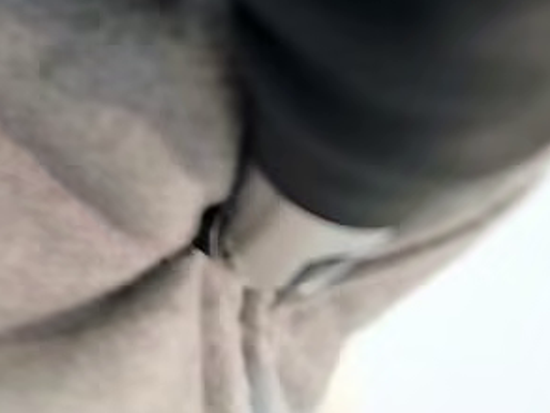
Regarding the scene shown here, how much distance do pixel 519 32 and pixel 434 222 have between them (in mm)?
32

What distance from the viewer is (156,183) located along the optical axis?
71 mm

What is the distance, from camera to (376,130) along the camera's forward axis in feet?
0.235

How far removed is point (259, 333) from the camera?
0.101 metres

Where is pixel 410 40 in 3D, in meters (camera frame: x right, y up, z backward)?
(0.013, 0.017, -0.062)

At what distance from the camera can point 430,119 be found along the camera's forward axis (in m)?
0.070

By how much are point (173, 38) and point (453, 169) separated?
3.8 cm

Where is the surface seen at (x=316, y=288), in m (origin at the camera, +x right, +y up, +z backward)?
(0.006, -0.013, -0.098)

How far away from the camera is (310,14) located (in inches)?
2.50

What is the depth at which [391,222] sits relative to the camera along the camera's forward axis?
0.272 feet

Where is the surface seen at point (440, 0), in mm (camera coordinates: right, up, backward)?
(15, 19, -58)

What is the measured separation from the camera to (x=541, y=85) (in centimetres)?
6.9

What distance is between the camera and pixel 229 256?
93 millimetres

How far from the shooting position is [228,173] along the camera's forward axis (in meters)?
0.077
